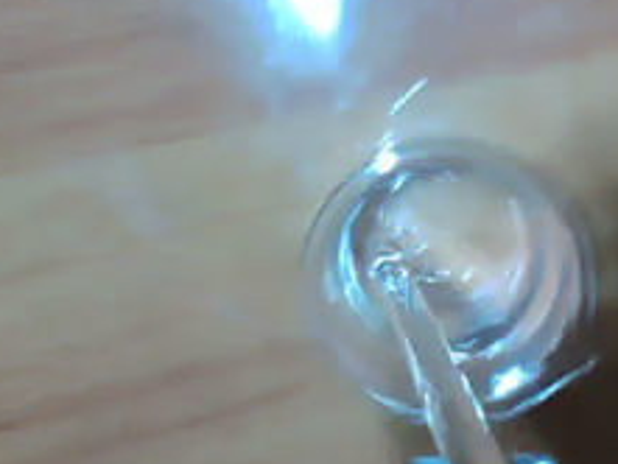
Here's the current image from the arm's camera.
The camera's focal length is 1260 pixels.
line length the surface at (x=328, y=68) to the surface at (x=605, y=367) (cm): 12.7
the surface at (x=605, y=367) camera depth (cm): 39.9
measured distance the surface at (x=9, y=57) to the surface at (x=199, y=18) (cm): 6.4
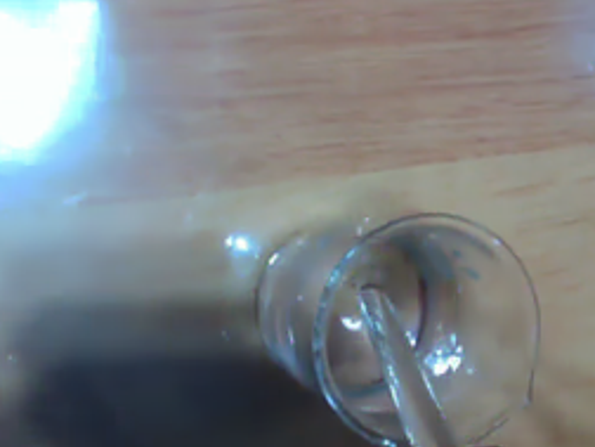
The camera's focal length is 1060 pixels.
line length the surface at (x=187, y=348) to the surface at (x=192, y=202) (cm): 5.3
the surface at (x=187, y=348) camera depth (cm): 38.6
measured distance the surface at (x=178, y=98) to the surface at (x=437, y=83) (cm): 10.0
